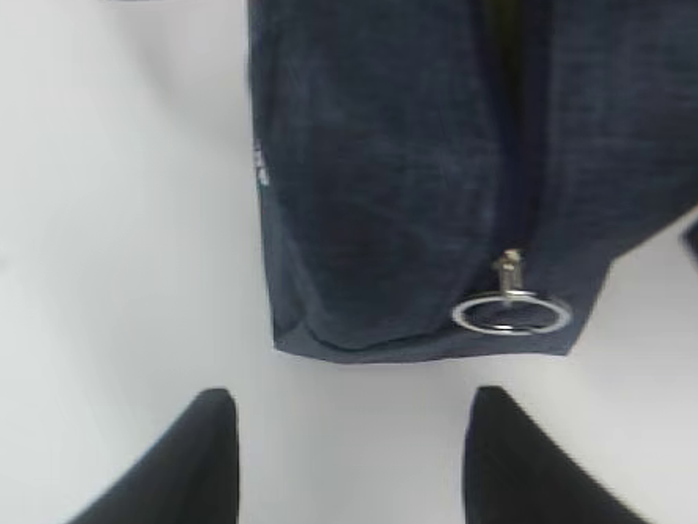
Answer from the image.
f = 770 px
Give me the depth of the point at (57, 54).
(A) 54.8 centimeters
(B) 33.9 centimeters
B
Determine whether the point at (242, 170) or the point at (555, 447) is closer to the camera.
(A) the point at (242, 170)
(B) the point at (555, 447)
B
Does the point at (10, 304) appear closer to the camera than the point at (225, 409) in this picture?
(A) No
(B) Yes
A
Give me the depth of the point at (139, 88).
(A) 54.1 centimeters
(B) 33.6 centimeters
B
